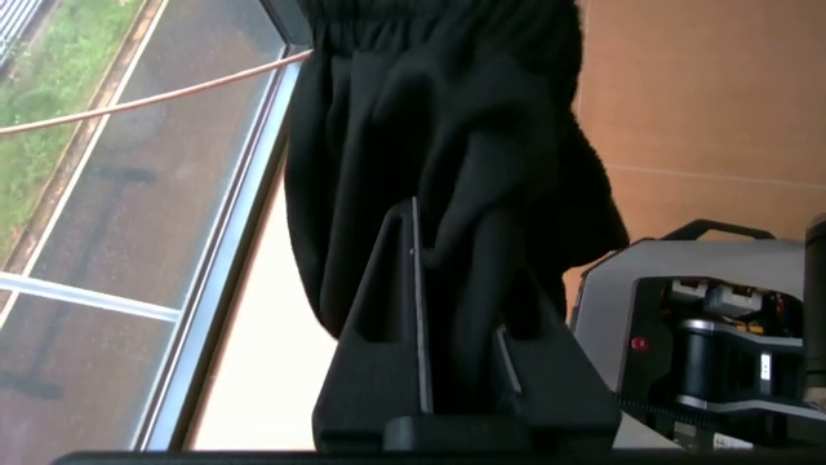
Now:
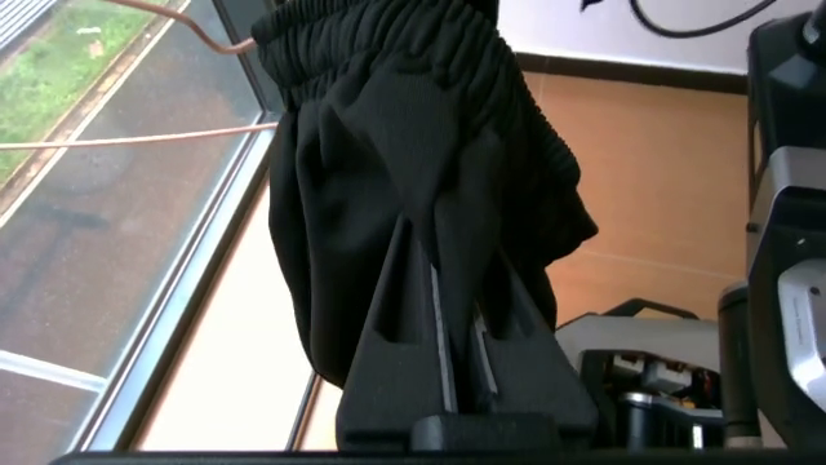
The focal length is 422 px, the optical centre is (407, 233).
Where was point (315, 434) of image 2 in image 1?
hidden
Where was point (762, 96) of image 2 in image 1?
out of view
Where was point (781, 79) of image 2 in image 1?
out of view
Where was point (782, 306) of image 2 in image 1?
out of view
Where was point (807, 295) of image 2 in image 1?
out of view
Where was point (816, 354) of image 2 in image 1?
out of view
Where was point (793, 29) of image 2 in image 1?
out of view
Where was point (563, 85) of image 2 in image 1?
out of view
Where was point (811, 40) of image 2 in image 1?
out of view
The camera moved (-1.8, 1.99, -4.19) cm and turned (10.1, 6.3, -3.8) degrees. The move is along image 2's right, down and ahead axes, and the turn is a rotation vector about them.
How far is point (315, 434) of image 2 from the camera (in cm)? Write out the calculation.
Same point in image 1: hidden, so can't triangulate
Depth by eye ≈ 109.4 cm
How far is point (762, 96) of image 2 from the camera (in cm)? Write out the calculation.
Same point in image 1: out of view, so can't triangulate
Depth by eye ≈ 49.2 cm
